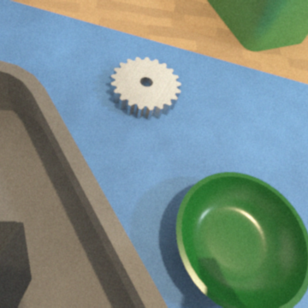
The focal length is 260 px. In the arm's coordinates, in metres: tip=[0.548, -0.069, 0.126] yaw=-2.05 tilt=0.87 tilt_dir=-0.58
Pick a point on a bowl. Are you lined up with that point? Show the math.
Bowl: at (244, 243)
Spot straight below the gripper: (145, 273)
Offset right in the picture ≈ 0.061 m
Offset up in the picture ≈ 0.018 m
Picture right, in the arm's axes = (cos(yaw), sin(yaw)) = (cos(-2.05), sin(-2.05)) = (-0.461, -0.887)
Picture up, in the arm's axes = (-sin(yaw), cos(yaw)) = (0.887, -0.461)
Move = offset right · picture right + offset up · picture up = 0.061 · (-0.461, -0.887) + 0.018 · (0.887, -0.461) = (-0.012, -0.062) m
Target = tip + move = (0.548, -0.069) + (-0.012, -0.062) = (0.536, -0.131) m
Distance to move = √((-0.012)² + (-0.062)²) = 0.063 m
Lined up (within 0.02 m)? 0.063 ≥ 0.02, so no
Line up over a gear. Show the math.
Gear: at (143, 96)
Spot straight below the gripper: (145, 273)
Offset right in the picture ≈ -0.005 m
Offset up in the picture ≈ 0.119 m
Picture right, in the arm's axes = (cos(yaw), sin(yaw)) = (cos(-2.05), sin(-2.05)) = (-0.461, -0.887)
Picture up, in the arm's axes = (-sin(yaw), cos(yaw)) = (0.887, -0.461)
Move = offset right · picture right + offset up · picture up = -0.005 · (-0.461, -0.887) + 0.119 · (0.887, -0.461) = (0.108, -0.050) m
Target = tip + move = (0.548, -0.069) + (0.108, -0.050) = (0.656, -0.119) m
Distance to move = √(0.108² + (-0.050)²) = 0.119 m
Lined up before the move (within 0.02 m)? 0.119 ≥ 0.02, so no
